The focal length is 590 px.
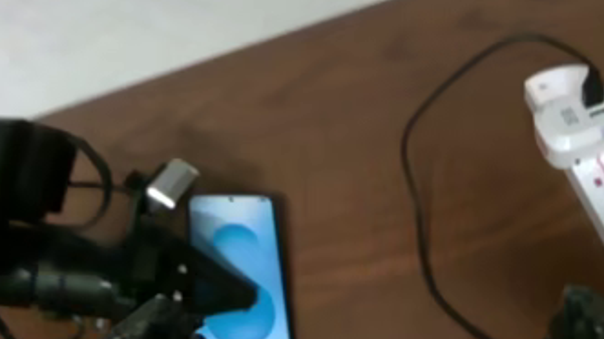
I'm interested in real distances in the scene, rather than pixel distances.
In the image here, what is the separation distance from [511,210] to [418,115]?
137mm

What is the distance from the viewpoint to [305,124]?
2.009 ft

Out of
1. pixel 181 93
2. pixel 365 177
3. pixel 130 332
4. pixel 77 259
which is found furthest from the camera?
pixel 181 93

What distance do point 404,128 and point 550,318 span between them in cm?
22.2

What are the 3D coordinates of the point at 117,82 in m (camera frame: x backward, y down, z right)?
(-0.723, -0.104, -0.218)

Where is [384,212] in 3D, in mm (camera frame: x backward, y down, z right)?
(-519, 37, 73)

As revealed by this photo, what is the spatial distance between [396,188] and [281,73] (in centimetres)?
21.8

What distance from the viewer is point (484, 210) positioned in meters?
0.484

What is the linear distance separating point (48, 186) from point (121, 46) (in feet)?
0.957

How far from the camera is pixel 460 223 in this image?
48.5cm

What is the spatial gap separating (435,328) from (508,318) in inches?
2.14

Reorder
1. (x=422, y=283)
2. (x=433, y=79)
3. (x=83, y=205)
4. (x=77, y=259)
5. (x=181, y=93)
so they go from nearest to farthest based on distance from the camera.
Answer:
1. (x=77, y=259)
2. (x=422, y=283)
3. (x=433, y=79)
4. (x=83, y=205)
5. (x=181, y=93)

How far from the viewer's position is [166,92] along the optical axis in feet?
2.368

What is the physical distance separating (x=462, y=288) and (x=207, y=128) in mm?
337

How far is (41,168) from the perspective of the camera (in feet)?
1.414

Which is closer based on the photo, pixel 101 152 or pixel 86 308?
pixel 86 308

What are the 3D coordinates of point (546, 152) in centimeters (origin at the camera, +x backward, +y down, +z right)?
(-45.2, -1.4, 19.3)

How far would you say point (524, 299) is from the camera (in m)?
0.431

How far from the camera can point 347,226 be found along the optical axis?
20.64 inches

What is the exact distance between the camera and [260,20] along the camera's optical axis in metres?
0.677

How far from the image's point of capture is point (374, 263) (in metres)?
0.495

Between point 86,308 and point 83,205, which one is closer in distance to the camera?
point 86,308

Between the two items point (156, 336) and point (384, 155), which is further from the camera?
point (384, 155)
